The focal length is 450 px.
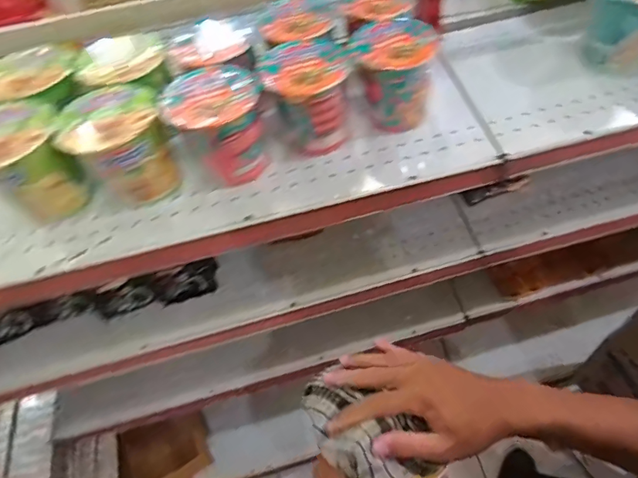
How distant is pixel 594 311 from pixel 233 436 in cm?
108.4

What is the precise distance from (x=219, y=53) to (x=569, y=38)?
507mm

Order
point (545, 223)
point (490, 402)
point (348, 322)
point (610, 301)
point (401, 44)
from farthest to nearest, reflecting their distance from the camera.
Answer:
point (610, 301) > point (348, 322) > point (545, 223) > point (401, 44) > point (490, 402)

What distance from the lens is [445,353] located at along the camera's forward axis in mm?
1296

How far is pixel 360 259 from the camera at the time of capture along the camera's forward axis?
79.5cm

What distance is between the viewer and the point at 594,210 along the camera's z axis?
755 mm

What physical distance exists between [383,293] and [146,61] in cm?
49.4

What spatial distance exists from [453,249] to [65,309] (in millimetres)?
648

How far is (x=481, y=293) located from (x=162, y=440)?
900mm

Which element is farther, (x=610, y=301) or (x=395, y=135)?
(x=610, y=301)

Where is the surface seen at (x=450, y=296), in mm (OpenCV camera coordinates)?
(299, 129, 992)

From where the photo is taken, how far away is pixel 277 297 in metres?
0.813

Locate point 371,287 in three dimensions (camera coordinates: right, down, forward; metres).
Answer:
(0.095, 0.086, 0.787)

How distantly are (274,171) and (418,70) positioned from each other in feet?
0.719

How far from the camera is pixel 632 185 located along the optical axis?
73.9 cm

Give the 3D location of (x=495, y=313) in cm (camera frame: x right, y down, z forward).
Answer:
(39.6, 16.7, 96.6)

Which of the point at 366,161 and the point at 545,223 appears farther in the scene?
the point at 545,223

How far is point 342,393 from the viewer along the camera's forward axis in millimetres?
429

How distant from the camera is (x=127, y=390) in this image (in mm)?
1026

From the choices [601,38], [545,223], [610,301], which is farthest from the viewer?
[610,301]

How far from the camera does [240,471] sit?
1265 millimetres

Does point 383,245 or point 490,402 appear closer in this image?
point 490,402

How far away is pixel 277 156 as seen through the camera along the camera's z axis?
632 mm
